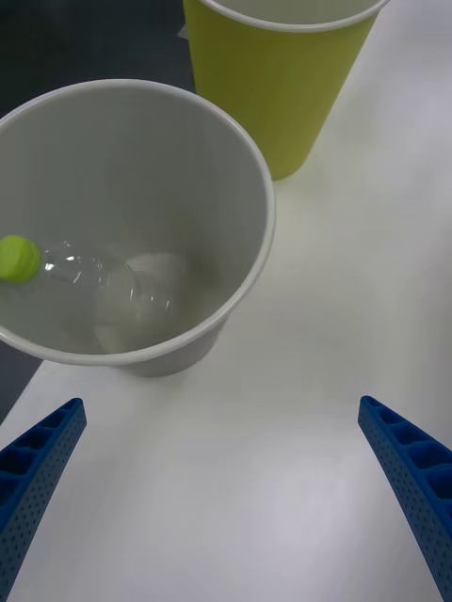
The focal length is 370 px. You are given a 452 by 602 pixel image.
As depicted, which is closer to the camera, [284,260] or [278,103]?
[278,103]

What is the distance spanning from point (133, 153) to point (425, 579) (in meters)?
0.50

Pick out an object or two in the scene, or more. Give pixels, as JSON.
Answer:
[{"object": "small clear plastic bottle", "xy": [104, 292]}]

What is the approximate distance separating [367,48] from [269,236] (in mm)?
598

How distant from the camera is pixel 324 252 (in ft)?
1.60

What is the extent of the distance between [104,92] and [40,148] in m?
0.06

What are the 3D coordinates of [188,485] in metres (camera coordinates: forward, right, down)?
(0.390, -0.038, 0.194)

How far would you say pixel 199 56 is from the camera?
37.9 cm

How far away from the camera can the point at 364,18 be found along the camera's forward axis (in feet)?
1.01

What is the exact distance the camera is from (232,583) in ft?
1.19

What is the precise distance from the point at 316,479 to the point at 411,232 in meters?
0.34

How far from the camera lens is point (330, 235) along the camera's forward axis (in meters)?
0.50

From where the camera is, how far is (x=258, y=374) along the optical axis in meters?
0.43

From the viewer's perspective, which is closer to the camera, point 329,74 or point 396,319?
point 329,74

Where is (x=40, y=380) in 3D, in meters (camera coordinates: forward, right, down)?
(0.414, -0.206, 0.087)

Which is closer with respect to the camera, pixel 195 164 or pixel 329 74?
pixel 195 164

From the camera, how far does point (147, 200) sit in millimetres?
374

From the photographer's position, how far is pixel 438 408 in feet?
1.40
